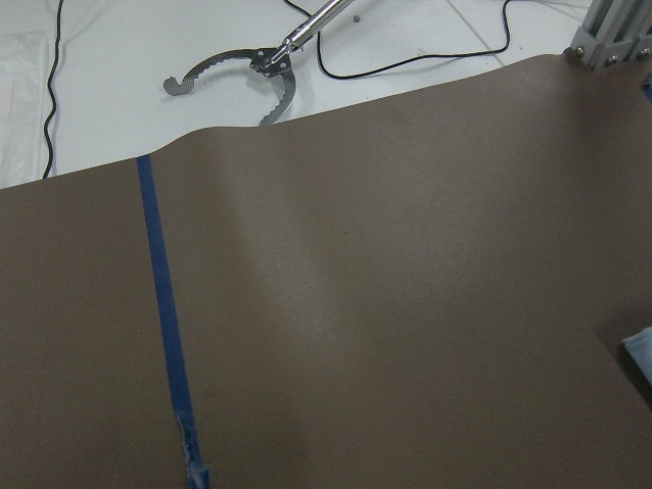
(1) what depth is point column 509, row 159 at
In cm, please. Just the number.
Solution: 34.9
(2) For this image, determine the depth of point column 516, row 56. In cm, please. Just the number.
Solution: 58.0
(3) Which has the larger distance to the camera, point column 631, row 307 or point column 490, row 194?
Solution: point column 490, row 194
